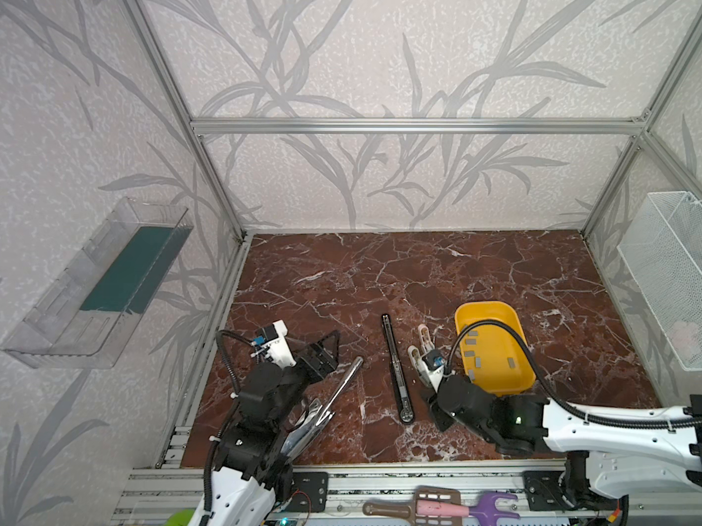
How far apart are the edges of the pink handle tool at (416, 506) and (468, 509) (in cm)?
10.3
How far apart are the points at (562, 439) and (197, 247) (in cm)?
100.8
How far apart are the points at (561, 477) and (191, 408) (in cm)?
85.2
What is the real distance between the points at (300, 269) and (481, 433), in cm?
74.5
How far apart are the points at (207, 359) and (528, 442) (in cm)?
81.9
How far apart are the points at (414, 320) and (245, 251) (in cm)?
61.0
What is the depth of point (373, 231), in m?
1.26
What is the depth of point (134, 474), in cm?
78.6
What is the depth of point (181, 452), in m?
0.82
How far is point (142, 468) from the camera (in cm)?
81.5
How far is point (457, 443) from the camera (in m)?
0.82
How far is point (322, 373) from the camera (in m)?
0.69
